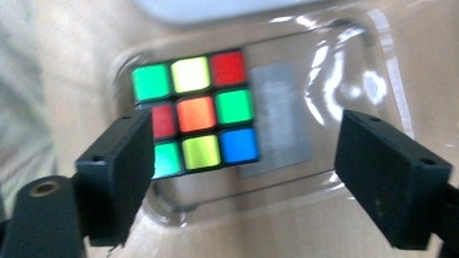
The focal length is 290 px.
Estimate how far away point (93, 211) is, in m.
0.071
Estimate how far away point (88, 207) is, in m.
0.071
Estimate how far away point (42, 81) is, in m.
0.193
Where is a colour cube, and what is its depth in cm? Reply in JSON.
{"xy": [193, 89], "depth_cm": 13.8}
